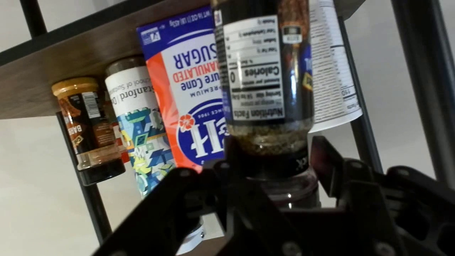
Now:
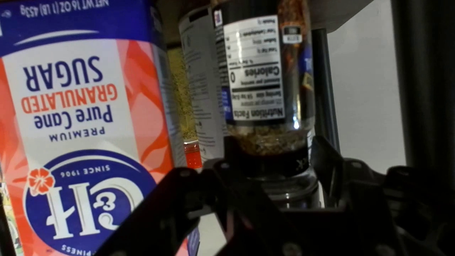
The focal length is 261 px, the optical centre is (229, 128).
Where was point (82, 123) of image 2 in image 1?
[208, 83]
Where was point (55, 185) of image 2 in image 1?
[195, 123]
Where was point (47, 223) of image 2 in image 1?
[191, 148]
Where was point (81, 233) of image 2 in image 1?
[212, 151]
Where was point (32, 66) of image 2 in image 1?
[178, 54]
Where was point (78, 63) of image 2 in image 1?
[204, 48]
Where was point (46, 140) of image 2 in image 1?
[188, 97]
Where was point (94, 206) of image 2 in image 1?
[219, 133]
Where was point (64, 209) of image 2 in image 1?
[201, 138]
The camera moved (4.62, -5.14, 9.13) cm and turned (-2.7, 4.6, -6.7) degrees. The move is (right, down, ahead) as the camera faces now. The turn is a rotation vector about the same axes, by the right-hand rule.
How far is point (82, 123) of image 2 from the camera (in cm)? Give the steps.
In image 1: (208, 83)
Lens distortion: small
Without the rotation = (208, 83) rotated by (2.7, -4.6, 6.7) degrees = (193, 66)
Shift in x = 193 − 82 = 111 px
Pixels from centre = 193 − 229 = -36 px
Depth = (focal length × move right − pixels from centre × move ahead) ÷ shift = (261 × 4.62 − (-36) × 9.13) ÷ 111 = (1205.82 − (-328.68)) ÷ 111 = 1534.5 ÷ 111 = 13.8 cm
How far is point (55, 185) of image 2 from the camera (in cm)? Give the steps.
In image 1: (195, 123)
Lens distortion: small
Without the rotation = (195, 123) rotated by (2.7, -4.6, 6.7) degrees = (175, 105)
Shift in x = 175 − 55 = 120 px
Pixels from centre = 175 − 229 = -54 px
Depth = (focal length × move right − pixels from centre × move ahead) ÷ shift = (261 × 4.62 − (-54) × 9.13) ÷ 120 = (1205.82 − (-493.02)) ÷ 120 = 1698.84 ÷ 120 = 14.2 cm
